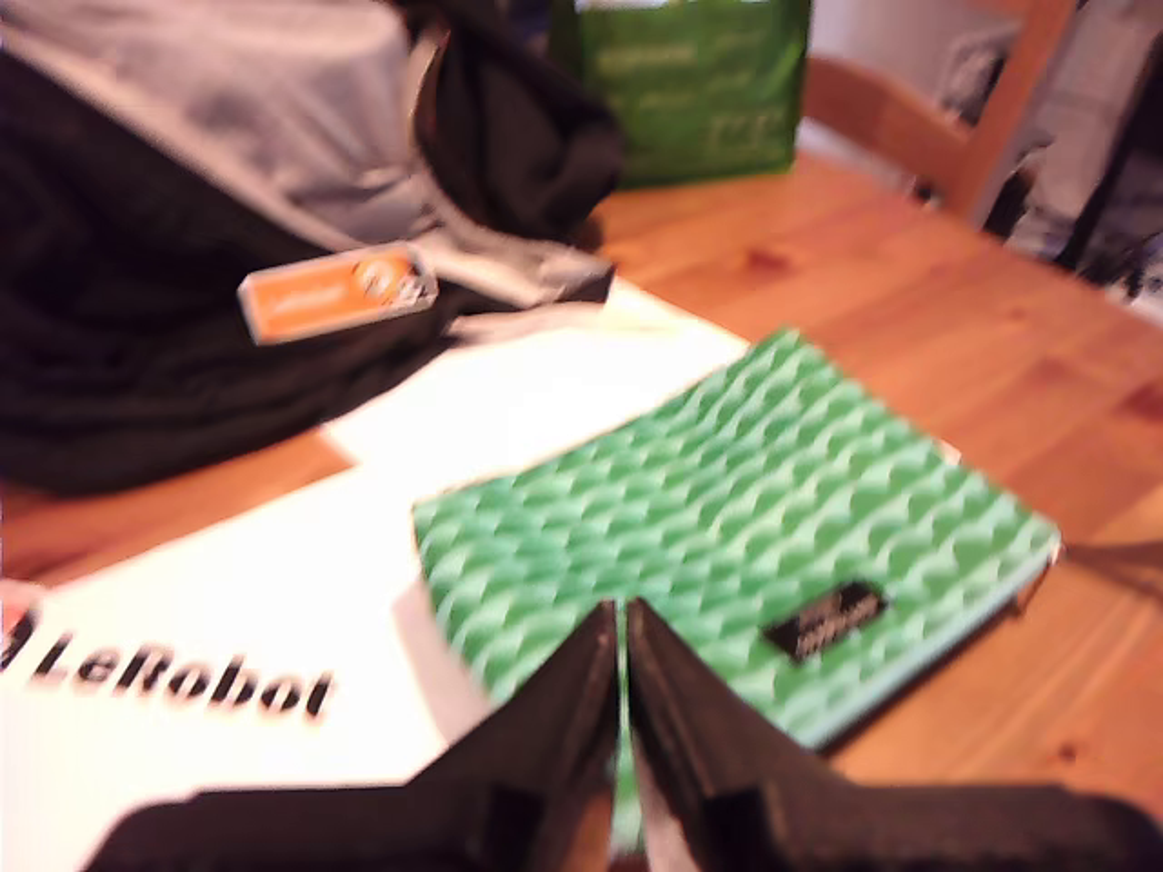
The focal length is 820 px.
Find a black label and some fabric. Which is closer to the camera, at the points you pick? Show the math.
Black label: at (854, 604), depth: about 28.8 cm
Fabric: at (773, 489), depth: about 33.5 cm
Compare the depths: 28.8 < 33.5
Answer: black label
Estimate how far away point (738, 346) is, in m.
0.462
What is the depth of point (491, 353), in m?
0.449
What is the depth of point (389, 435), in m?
0.397
